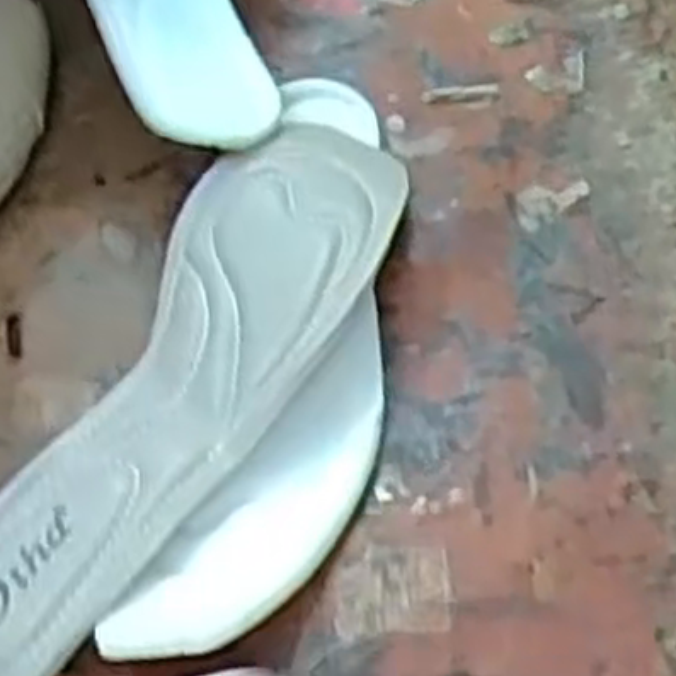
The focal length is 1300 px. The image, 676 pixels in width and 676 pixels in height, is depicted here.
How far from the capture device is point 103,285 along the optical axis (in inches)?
18.61

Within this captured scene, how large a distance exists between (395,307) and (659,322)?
9.0 cm

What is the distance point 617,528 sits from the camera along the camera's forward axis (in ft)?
1.28

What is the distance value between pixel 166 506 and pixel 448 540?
0.08m

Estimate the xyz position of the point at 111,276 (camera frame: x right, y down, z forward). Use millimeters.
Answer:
(-81, -22, 474)

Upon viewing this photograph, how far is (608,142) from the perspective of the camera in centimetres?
49.2

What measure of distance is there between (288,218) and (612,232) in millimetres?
117

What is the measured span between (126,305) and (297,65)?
0.13 meters

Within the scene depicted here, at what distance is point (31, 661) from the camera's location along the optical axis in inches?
14.39

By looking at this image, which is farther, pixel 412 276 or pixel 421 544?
pixel 412 276

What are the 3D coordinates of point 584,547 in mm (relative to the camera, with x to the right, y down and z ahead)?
(74, 62, 387)

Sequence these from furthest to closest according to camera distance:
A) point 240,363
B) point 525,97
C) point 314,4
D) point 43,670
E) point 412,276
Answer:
point 314,4 → point 525,97 → point 412,276 → point 240,363 → point 43,670

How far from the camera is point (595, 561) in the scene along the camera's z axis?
0.38 meters

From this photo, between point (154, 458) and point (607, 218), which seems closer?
point (154, 458)

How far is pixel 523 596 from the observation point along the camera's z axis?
37.8 cm

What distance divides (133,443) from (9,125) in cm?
15.9

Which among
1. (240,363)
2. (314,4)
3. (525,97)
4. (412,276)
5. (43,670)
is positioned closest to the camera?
(43,670)

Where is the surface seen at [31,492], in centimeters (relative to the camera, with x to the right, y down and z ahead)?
(-9.1, 4.6, 39.7)

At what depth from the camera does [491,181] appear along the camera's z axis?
1.578 ft

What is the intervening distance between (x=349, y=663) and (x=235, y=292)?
0.420 ft

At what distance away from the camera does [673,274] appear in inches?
17.50

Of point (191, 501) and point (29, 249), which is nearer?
point (191, 501)

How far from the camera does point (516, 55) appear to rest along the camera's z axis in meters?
0.53
